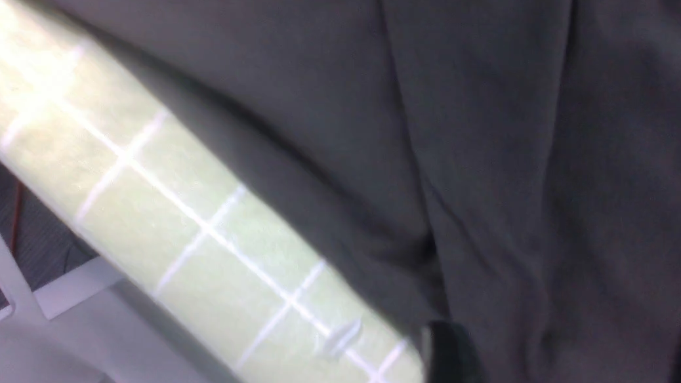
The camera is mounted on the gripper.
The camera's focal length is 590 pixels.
1. How far does the camera sit from the spot at pixel 343,80 in centimeters? Reply in plain English.
Roughly 26.6 cm from the viewpoint.
2. I want to know how far the spot at pixel 479,234 is from the spot at pixel 168,89. (Unit: centimeters) Reply in plain English.
approx 15.4 cm
3. how far apart the spot at pixel 493,72 and the spot at pixel 237,232
(Unit: centimeters) Reply in plain English.
13.2 cm
4. From the camera, how far is the spot at pixel 588,232 in centimeters? Reply in plain English.
Close to 25.0 cm.
